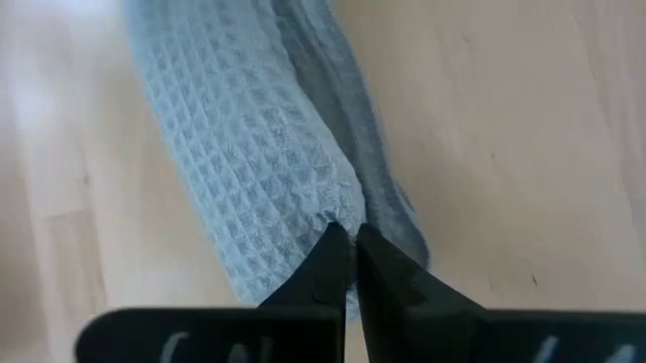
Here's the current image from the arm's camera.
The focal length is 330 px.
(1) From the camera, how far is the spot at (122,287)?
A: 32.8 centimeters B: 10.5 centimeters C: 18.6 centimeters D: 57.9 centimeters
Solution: C
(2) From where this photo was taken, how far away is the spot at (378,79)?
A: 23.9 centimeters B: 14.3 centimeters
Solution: B
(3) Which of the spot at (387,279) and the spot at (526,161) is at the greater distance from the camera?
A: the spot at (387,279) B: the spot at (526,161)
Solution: B
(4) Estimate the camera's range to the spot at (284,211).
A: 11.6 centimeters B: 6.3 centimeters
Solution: A
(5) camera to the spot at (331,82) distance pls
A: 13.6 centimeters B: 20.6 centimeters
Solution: A
